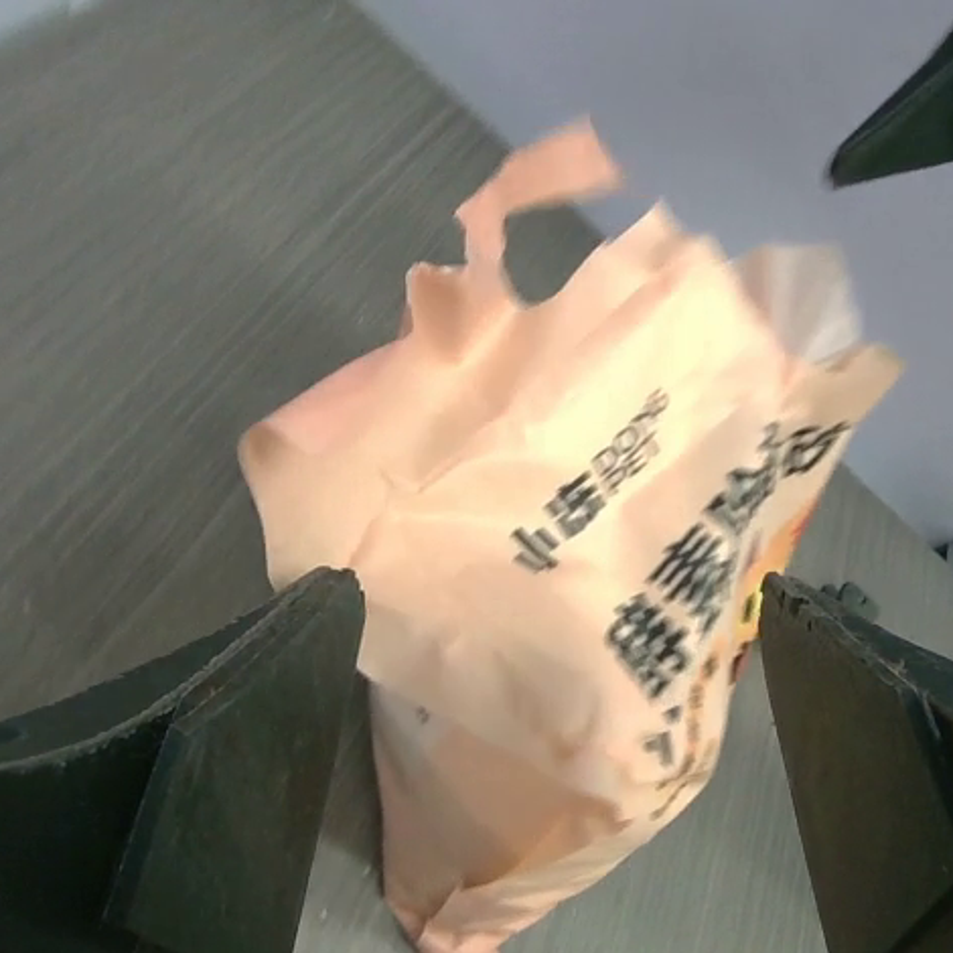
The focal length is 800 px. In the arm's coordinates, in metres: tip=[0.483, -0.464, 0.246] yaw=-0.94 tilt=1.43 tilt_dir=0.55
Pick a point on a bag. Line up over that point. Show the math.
Bag: pixel (562, 485)
Spot straight below the gripper: (262, 776)
Offset right in the image ≈ 0.023 m
Offset up in the image ≈ 0.047 m
Image right, in the arm's axes = (cos(yaw), sin(yaw)) = (cos(-0.94), sin(-0.94)) = (0.590, -0.808)
Image up, in the arm's axes = (-sin(yaw), cos(yaw)) = (0.808, 0.590)
Move = offset right × image right + offset up × image up = 0.023 × (0.590, -0.808) + 0.047 × (0.808, 0.590) = (0.052, 0.009) m
New position = tip + move = (0.483, -0.464) + (0.052, 0.009) = (0.535, -0.455) m
Length of the move = √(0.052² + 0.009²) = 0.053 m
Lined up to begin with (within 0.02 m)? 0.053 ≥ 0.02, so no
